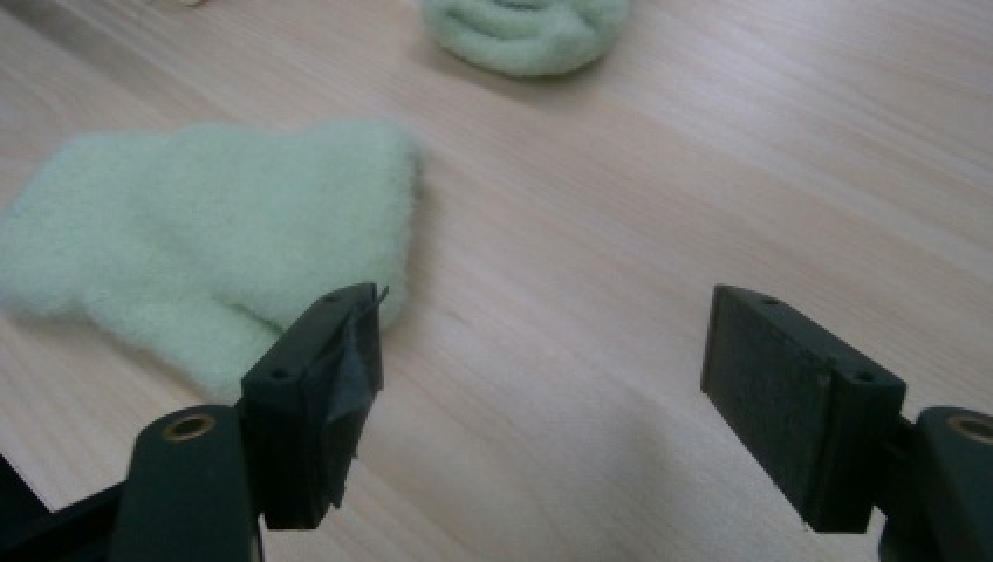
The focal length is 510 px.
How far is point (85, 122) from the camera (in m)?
0.178
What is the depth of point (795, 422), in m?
0.071
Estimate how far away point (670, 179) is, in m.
0.159
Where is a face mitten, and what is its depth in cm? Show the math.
Pixel: (525, 38)
Endpoints: (436, 38), (614, 38)
Apparent size = 614 - 436 = 178 px
Real size ~ 6.1 cm
Depth = focal length * real size / apparent size = 510 * 6.1 / 178 = 17.5 cm
